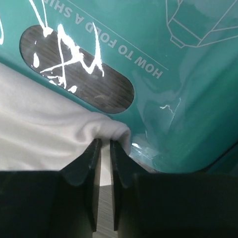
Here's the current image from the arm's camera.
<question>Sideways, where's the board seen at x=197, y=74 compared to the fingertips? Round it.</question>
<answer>Right by 6 centimetres.</answer>
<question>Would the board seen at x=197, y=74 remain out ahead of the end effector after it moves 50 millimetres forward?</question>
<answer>No.</answer>
